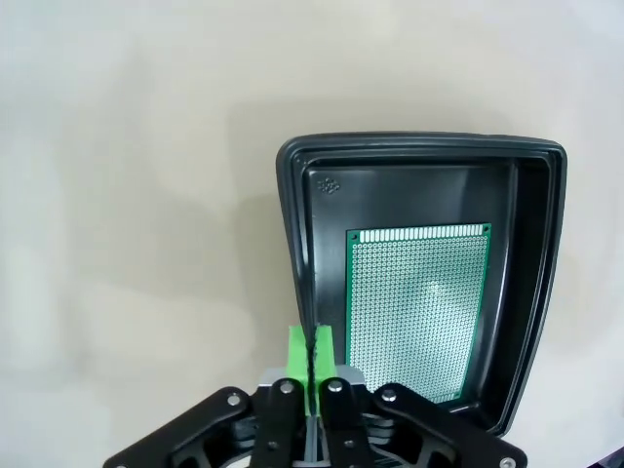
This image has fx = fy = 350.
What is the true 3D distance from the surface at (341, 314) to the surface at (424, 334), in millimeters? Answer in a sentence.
Taking depth into account, the surface at (341, 314) and the surface at (424, 334) are 49 mm apart.

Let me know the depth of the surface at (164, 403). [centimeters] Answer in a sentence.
The surface at (164, 403) sits 19.8 cm from the camera.

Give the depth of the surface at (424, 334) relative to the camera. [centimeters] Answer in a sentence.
The surface at (424, 334) has a depth from the camera of 18.0 cm.

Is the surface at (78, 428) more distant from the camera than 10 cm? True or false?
true

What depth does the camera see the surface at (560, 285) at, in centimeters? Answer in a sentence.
From the lens, the surface at (560, 285) is about 19.1 cm away.

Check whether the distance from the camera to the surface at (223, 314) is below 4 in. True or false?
false

